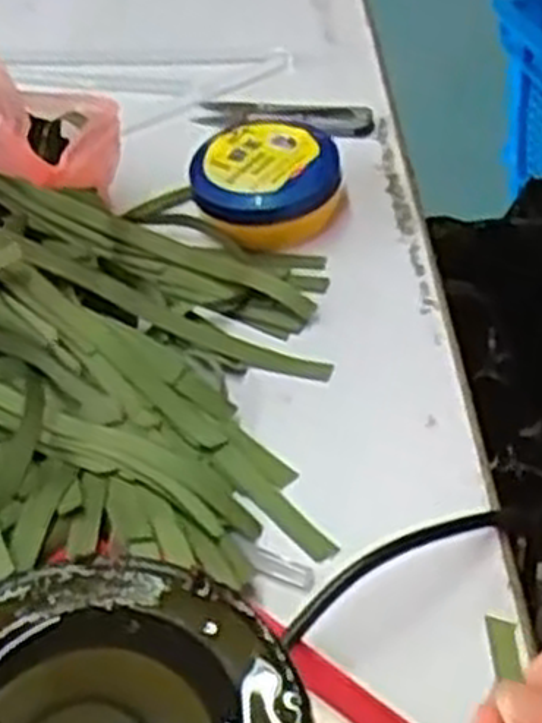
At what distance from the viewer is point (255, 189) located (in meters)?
0.52

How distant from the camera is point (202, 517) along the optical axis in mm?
418

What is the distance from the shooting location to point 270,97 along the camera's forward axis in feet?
2.04

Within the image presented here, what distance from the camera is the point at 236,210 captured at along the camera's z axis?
0.52 metres

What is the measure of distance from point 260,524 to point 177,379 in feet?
0.24

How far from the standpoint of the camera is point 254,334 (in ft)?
1.63

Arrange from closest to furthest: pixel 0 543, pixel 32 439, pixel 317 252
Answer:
pixel 0 543
pixel 32 439
pixel 317 252

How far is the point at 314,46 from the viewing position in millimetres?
679

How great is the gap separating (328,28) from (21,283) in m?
0.30

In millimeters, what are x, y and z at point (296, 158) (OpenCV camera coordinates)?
(12, -99, 543)

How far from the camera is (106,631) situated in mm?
314

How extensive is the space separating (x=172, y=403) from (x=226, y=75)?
0.869ft

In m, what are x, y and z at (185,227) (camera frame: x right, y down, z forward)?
(-0.042, -0.066, 0.548)

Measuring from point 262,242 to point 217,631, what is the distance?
260 mm

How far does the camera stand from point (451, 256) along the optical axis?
100.5cm

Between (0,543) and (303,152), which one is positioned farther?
(303,152)

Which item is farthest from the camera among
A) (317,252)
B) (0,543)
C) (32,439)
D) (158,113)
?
(158,113)

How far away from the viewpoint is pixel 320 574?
408 millimetres

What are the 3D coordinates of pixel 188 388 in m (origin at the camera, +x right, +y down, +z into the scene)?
(-0.034, 0.011, 0.461)

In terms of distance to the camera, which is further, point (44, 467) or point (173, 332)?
point (173, 332)

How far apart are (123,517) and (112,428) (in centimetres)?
4.2

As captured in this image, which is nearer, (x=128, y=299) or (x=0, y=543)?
(x=0, y=543)

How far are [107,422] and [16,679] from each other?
150mm
